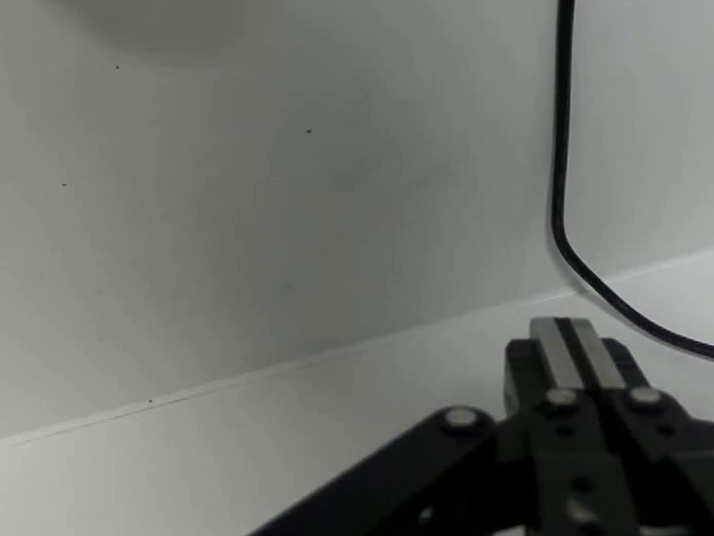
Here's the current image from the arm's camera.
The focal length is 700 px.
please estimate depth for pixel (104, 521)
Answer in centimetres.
43.1 centimetres
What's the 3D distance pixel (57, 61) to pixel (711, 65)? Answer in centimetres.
30.4 centimetres
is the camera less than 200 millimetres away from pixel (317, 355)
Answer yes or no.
no
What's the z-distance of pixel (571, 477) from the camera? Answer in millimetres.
94 millimetres
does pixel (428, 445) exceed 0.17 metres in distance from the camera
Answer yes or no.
no
